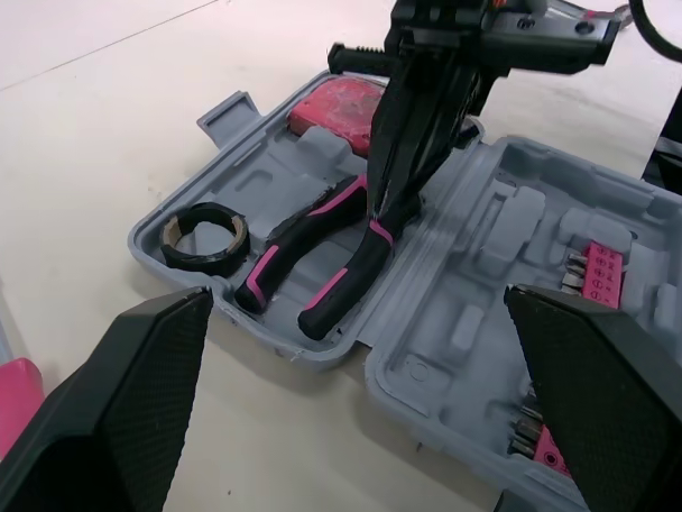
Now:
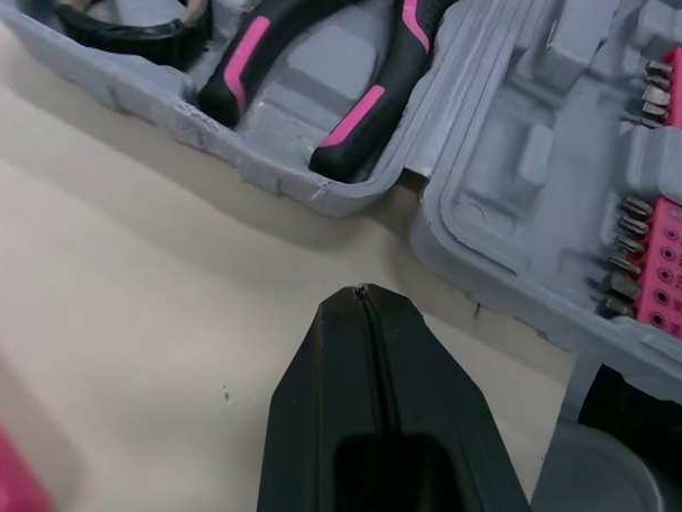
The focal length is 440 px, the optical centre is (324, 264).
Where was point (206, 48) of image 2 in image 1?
[244, 263]
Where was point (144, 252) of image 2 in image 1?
hidden
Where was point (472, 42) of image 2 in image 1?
[422, 249]
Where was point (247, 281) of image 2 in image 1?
[252, 415]
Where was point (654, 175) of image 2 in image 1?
hidden
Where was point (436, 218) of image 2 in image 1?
[373, 376]
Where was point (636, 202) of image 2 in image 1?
hidden
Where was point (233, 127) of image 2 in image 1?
[257, 312]
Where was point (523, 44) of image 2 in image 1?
[458, 249]
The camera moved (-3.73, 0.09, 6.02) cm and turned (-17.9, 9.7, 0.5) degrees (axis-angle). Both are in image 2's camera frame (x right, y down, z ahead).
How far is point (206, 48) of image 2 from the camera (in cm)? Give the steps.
Same point in image 1: (244, 263)
Lens distortion: small
Corrected for the turn = (244, 263) rotated by (17.9, -9.7, -0.5) degrees = (156, 118)
Parallax in y = 118 - 48 = 70 px
Pixels from centre = 118 - 264 = -146 px
Depth = (focal length · move down - pixels from centre · move ahead) / parallax = (440 · 0.09 - (-146) · 6.02) / 70 = (39.6 - (-878.92)) / 70 = 918.52 / 70 = 13.1 cm
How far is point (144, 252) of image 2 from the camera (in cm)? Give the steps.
Same point in image 1: hidden, so can't triangulate
Estimated depth ≈ 11.4 cm
